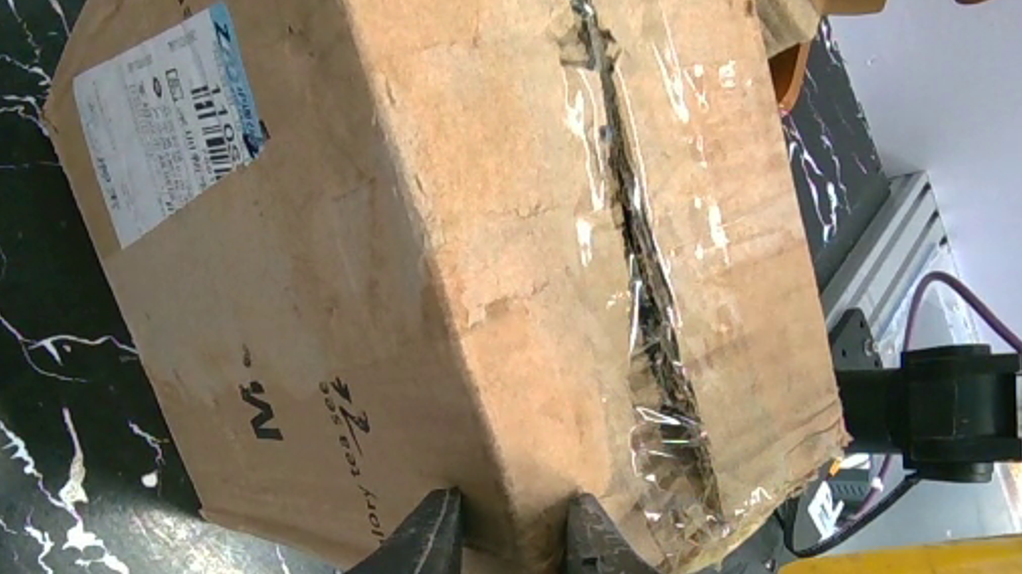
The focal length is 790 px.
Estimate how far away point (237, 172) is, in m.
0.160
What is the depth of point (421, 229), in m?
0.123
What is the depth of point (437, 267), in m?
0.124
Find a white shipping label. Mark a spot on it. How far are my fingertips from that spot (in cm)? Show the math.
Where the fingertips would meet: at (509, 510), depth ≈ 14.9 cm
White shipping label: at (168, 108), depth ≈ 17.3 cm
Forward = object depth - fingertip depth = 17.3 - 14.9 = 2.4 cm
Right of the fingertips ≈ -7.6 cm
Down from the fingertips ≈ -8.6 cm
Straight-line distance = sqrt(forward^2 + right^2 + down^2) = sqrt(2.4^2 + (-7.6)^2 + (-8.6)^2) = 11.7 cm
